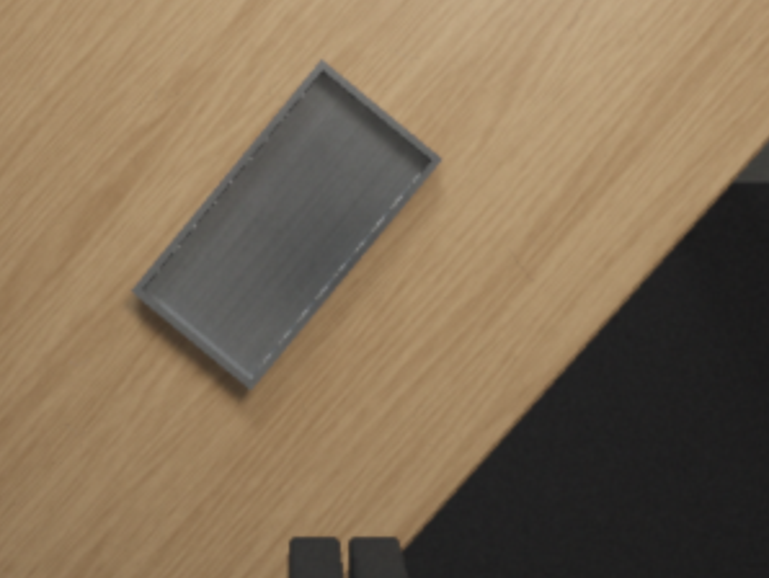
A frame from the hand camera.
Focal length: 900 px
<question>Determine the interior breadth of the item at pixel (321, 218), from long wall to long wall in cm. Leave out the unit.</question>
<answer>5.4</answer>
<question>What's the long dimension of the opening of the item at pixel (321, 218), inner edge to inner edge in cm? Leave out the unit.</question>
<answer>11.0</answer>
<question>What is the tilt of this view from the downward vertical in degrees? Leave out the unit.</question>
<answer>8</answer>
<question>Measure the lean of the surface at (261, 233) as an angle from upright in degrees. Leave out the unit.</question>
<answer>90</answer>
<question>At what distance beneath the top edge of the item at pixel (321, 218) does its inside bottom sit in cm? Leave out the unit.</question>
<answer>0.8</answer>
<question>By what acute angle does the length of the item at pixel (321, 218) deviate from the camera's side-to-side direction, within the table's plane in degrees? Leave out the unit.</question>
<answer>50</answer>
